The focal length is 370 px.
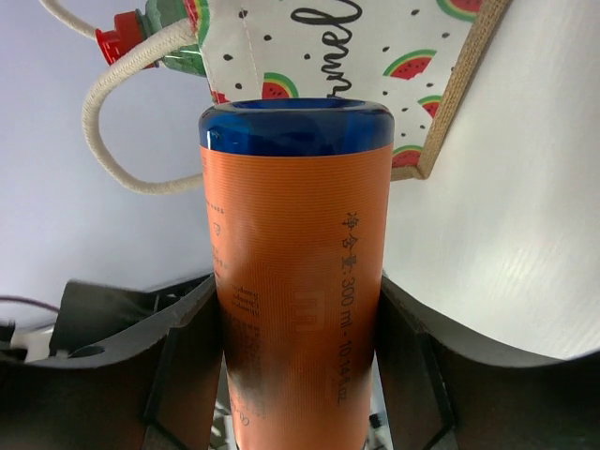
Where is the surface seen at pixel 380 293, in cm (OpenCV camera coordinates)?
(2.4, 2.1, 11.7)

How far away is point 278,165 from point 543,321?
0.22 m

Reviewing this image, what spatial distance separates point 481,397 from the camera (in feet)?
0.18

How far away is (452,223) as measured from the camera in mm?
297

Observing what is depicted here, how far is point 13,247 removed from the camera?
73.8cm

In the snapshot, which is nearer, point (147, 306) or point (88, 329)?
point (88, 329)

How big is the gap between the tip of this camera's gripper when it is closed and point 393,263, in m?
0.33

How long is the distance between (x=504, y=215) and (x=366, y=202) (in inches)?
7.08

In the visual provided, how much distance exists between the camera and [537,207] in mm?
203

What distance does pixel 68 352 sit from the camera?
1.000ft

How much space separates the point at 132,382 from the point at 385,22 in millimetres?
202

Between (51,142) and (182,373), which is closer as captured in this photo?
(182,373)

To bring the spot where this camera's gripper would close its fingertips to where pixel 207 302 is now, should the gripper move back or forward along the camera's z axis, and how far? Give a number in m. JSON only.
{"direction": "back", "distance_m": 0.041}

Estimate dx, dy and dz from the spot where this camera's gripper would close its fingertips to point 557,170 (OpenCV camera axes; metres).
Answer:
(0.130, -0.049, 0.034)

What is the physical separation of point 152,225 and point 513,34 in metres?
0.77

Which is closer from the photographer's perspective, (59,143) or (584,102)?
(584,102)

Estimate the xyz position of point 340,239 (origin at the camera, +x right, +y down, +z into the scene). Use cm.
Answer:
(0.9, 0.3, 9.0)

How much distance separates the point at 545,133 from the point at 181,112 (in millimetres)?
611

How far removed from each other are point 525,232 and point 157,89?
0.61 m

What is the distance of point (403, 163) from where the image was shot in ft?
0.98

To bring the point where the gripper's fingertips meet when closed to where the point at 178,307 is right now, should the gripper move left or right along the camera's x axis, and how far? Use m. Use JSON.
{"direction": "left", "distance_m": 0.033}

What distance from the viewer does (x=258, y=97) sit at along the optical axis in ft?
0.66

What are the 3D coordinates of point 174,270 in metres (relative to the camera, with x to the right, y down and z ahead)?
(-0.321, 0.103, 0.912)

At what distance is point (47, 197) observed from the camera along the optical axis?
69.2 centimetres

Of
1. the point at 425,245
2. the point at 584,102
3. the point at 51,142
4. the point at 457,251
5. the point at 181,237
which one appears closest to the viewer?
the point at 584,102

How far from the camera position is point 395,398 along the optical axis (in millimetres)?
103

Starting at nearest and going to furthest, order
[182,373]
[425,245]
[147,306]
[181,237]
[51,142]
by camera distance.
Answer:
[182,373]
[147,306]
[425,245]
[51,142]
[181,237]
